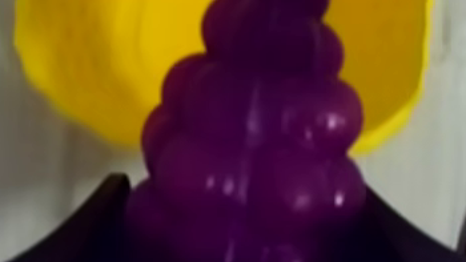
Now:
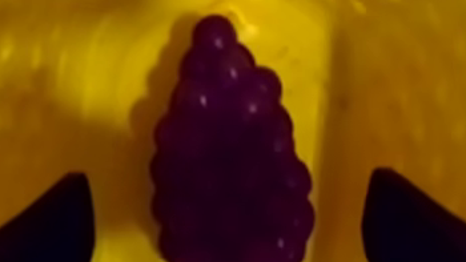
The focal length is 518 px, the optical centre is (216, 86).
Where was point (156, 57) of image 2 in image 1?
out of view
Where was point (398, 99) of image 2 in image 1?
out of view
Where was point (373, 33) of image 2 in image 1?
out of view
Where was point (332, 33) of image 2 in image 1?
out of view
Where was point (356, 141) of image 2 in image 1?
out of view
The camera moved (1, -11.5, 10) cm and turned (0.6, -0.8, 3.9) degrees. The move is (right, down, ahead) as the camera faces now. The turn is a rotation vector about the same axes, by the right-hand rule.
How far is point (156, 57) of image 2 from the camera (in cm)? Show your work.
In image 1: out of view, so can't triangulate
Depth ~ 24.4 cm
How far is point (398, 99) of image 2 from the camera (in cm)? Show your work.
In image 1: out of view, so can't triangulate
Depth ~ 20.9 cm
